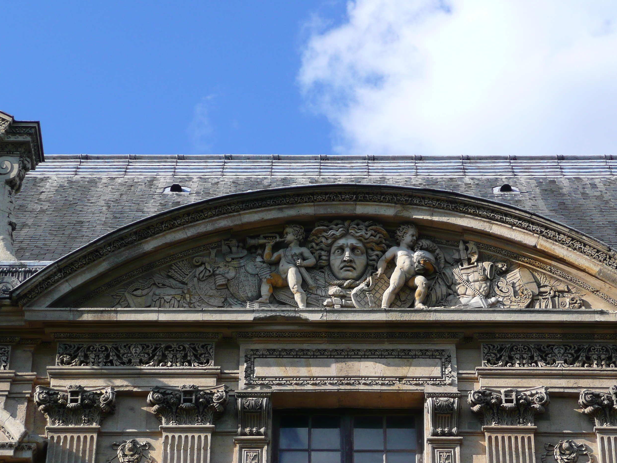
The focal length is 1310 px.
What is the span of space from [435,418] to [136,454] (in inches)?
125

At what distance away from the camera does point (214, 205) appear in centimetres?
1498

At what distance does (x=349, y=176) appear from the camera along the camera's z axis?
2063 centimetres

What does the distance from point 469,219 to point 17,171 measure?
18.0 feet

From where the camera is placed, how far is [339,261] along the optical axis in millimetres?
15011

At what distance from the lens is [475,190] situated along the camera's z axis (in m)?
19.5

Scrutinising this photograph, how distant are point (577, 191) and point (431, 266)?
529cm

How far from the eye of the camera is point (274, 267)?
1508 cm

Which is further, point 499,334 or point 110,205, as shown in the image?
point 110,205

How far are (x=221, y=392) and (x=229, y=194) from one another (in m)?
4.02

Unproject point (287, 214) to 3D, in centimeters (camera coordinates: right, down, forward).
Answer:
(-24, -19, 1515)

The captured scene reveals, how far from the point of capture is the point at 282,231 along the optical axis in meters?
15.3

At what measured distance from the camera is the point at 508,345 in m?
14.4

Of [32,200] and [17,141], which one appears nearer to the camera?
[17,141]

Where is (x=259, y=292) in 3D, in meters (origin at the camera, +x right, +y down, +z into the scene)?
(-0.56, 0.69, 14.89)

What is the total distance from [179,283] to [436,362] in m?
3.08

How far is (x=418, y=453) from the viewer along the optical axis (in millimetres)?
14115

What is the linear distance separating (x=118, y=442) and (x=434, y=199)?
14.7 feet

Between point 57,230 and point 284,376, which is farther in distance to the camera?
point 57,230

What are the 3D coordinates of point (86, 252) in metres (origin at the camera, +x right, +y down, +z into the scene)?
(-2.48, 0.24, 14.62)

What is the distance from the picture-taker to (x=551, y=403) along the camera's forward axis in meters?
14.1
